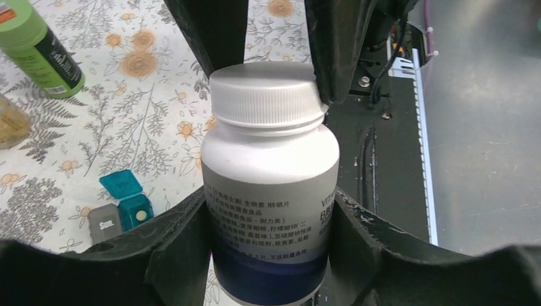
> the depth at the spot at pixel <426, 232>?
33 centimeters
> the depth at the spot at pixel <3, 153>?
34 centimeters
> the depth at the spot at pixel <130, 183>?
29 centimeters
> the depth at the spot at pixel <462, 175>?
37 centimeters
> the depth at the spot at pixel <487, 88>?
42 centimeters
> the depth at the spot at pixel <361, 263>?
8 centimeters
